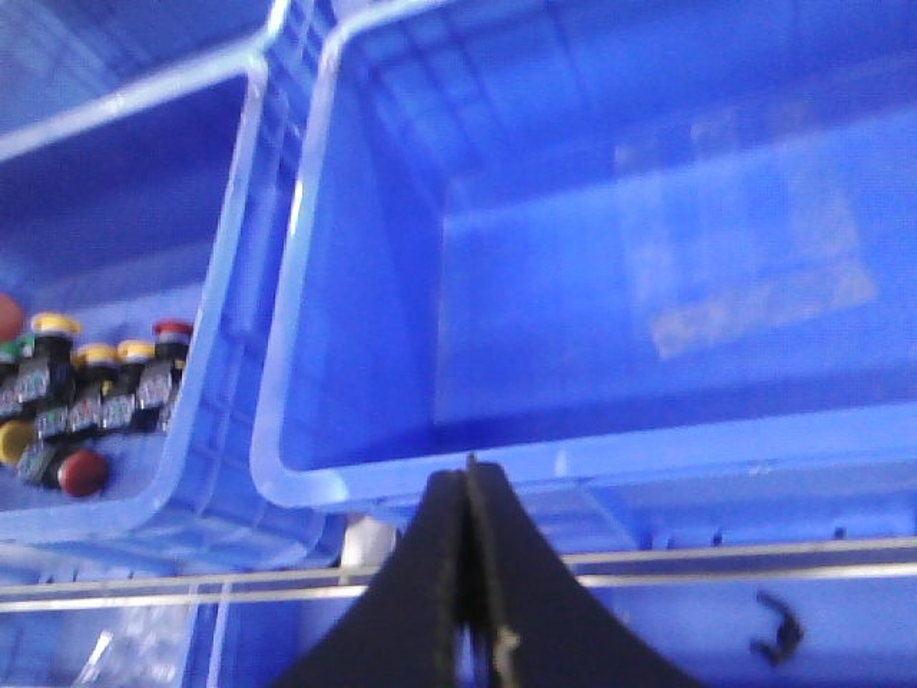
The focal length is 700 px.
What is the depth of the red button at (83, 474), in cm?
54.4
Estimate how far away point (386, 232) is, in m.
0.471
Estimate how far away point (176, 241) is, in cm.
67.4
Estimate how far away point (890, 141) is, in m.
0.450
